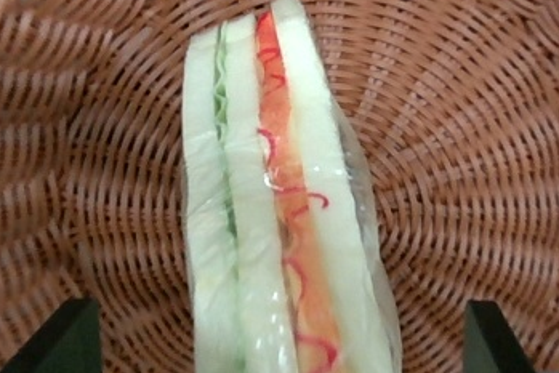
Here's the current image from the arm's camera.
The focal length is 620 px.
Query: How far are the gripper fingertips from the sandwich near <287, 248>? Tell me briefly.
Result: Something like 0.016 metres.
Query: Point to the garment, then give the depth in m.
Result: The camera can't see the garment from here.
